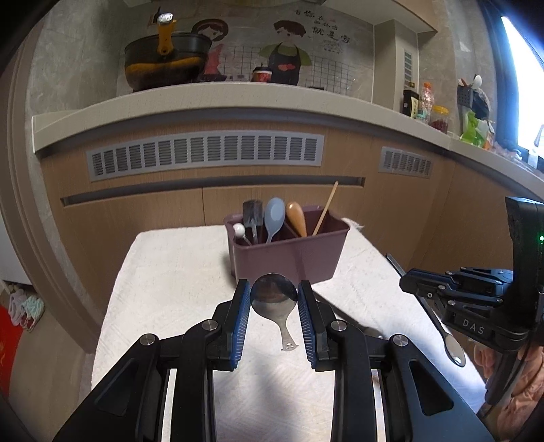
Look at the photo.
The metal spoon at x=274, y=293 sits 12.5 centimetres from the camera.
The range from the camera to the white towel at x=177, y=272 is 34.9 centimetres.
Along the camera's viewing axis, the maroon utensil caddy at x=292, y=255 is 29.5 centimetres out.
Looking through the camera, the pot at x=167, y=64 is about 40.1 centimetres away.
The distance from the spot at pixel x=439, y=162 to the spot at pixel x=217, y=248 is 83.2 centimetres.
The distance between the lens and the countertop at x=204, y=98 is 34.2 centimetres.
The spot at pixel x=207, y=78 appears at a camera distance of 74.8 centimetres.
